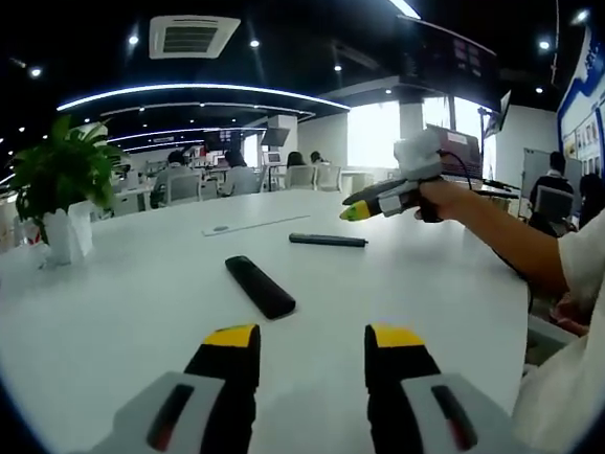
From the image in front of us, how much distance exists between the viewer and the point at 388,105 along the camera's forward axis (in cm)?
442.6

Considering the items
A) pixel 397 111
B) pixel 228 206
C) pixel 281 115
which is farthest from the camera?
pixel 281 115

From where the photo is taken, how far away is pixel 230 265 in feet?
0.999

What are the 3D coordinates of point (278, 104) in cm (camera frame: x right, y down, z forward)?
(-64.4, -328.5, 521.8)

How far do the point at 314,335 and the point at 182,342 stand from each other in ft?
0.419

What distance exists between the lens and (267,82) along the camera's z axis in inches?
151.85

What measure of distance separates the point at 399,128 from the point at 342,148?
1622mm

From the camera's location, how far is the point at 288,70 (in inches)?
135.08

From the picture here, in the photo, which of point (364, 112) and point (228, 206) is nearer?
point (228, 206)

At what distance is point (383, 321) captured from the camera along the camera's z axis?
0.198 metres

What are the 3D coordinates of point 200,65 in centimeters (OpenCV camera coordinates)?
(-176.0, -276.1, 270.2)

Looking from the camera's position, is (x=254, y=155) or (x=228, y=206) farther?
(x=254, y=155)

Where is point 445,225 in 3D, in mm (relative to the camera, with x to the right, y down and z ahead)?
(403, -6, 529)

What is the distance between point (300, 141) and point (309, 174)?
152.80 inches

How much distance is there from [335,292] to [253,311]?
10.0 centimetres

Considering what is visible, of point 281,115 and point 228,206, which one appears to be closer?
point 228,206

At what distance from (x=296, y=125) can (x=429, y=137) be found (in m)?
6.515

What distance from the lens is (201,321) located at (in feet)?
0.657

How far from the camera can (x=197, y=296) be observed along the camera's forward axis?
0.245m

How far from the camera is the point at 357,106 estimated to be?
16.438ft

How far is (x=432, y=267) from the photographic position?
11.91 inches

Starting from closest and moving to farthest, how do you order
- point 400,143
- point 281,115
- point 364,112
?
1. point 400,143
2. point 364,112
3. point 281,115

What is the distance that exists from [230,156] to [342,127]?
147.07 inches
